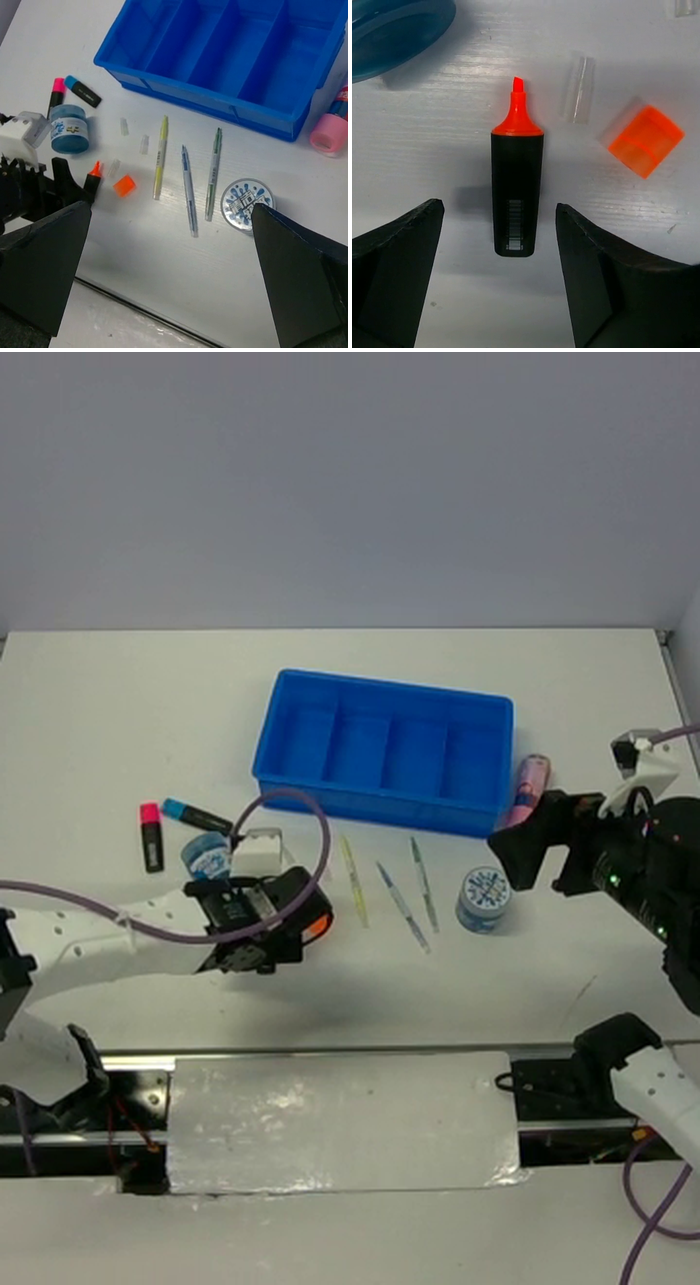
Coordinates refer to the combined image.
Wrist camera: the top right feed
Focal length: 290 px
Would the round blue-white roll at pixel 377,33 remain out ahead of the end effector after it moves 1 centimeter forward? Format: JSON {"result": true}
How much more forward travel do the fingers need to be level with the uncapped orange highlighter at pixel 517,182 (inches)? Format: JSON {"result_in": 0.4}
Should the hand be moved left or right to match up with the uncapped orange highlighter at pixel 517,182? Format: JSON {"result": "right"}
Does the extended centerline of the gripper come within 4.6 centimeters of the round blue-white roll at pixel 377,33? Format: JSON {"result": false}
